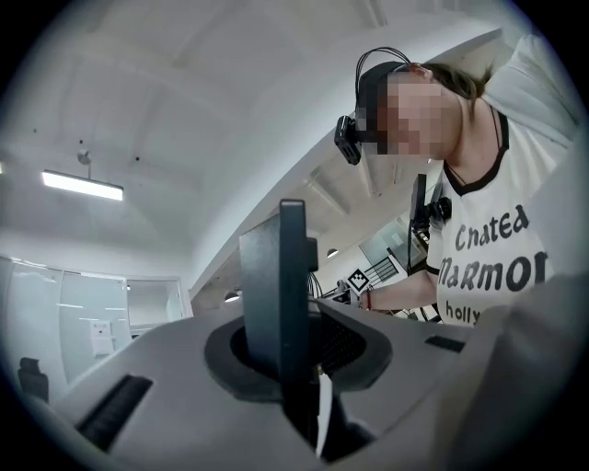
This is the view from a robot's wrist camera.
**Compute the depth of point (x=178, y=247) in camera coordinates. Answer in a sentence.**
The range from the camera to point (x=178, y=247) is 248 cm.

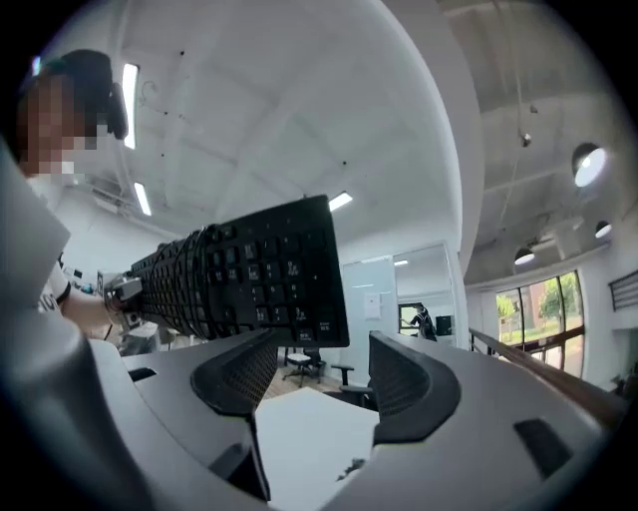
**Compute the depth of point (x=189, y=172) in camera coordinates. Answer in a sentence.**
The range from the camera to point (x=189, y=172) is 266 cm.

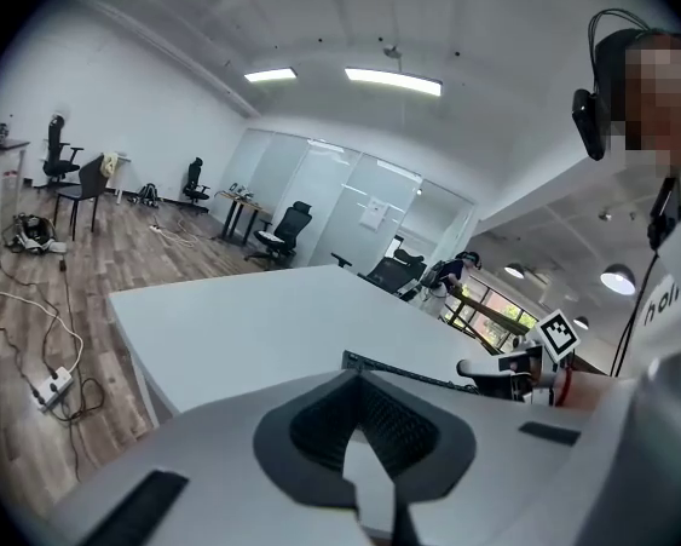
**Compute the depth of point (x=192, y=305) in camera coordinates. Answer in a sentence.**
The range from the camera to point (x=192, y=305) is 26 cm.

